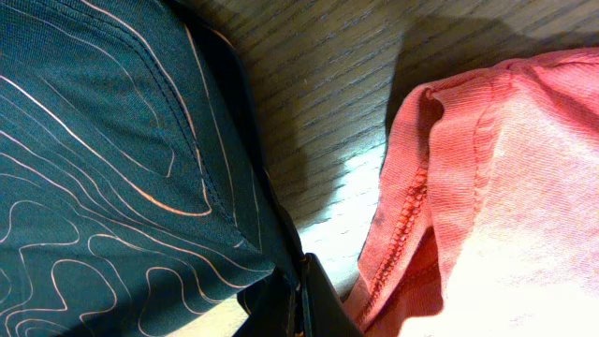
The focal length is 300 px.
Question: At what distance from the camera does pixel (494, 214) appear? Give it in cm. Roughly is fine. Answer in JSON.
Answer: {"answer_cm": 11}

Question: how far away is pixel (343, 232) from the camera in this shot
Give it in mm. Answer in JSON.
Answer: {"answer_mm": 126}

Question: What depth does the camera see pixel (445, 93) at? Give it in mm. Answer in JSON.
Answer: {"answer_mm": 81}

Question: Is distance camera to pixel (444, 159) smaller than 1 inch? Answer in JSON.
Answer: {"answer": false}

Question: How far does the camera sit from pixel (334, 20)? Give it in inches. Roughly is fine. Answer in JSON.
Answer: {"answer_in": 3}

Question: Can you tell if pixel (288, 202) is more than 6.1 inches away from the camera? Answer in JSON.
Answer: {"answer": false}

